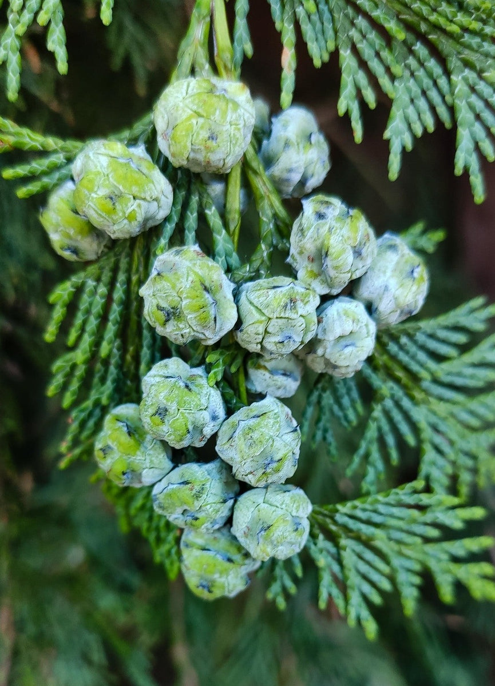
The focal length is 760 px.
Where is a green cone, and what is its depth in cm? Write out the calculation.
Location: (120, 188)
Endpoints: (79, 154), (159, 222)
Size in the image = √((159 − 79)² + (222 − 154)²) = 105 px
Actual size ≈ 1.2 cm
Distance = focal length × actual size / size in the image = 760 × 1.2 / 105 = 8.7 cm
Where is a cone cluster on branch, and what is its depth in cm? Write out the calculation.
Location: (251, 319)
Endpoints: (226, 81), (239, 591)
Size in the image = √((239 − 226)² + (591 − 81)²) = 510 px
Actual size ≈ 5.9 cm
Distance = focal length × actual size / size in the image = 760 × 5.9 / 510 = 8.8 cm
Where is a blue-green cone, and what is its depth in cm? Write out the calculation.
Location: (330, 244)
Endpoints: (330, 195), (331, 294)
Size in the image = √((331 − 330)² + (294 − 195)²) = 99 px
Actual size ≈ 1.2 cm
Distance = focal length × actual size / size in the image = 760 × 1.2 / 99 = 9.2 cm
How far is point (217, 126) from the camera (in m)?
0.084
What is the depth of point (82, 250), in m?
0.097
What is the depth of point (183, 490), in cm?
8.8
